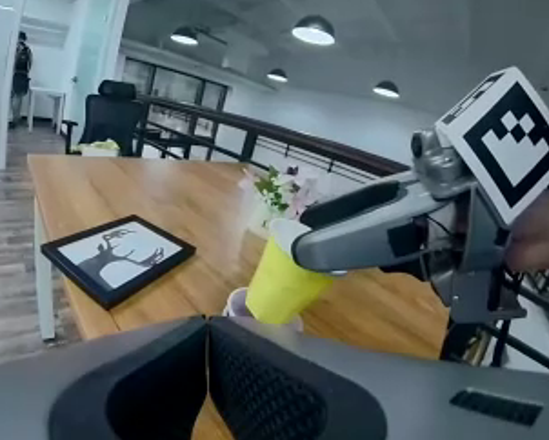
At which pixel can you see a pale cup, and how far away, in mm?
237,308, 284 mm
